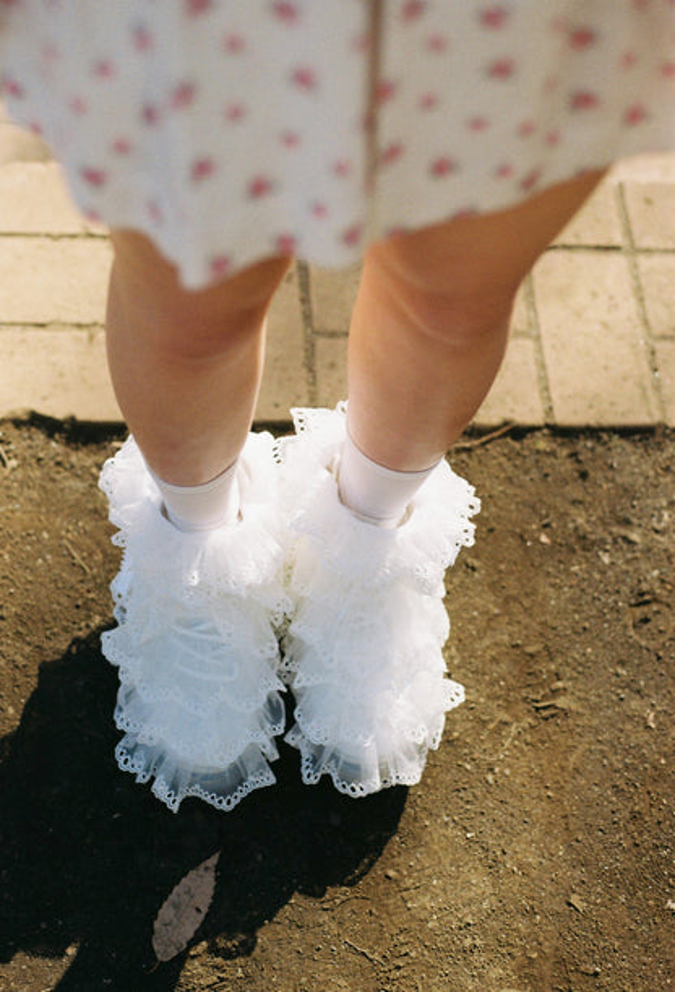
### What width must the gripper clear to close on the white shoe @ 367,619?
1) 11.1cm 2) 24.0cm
1) 11.1cm

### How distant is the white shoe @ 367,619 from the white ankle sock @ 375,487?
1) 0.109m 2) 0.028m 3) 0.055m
1) 0.109m

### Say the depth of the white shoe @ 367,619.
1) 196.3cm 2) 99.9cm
2) 99.9cm

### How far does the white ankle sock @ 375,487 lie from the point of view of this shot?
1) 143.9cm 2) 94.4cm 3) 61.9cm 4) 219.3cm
2) 94.4cm

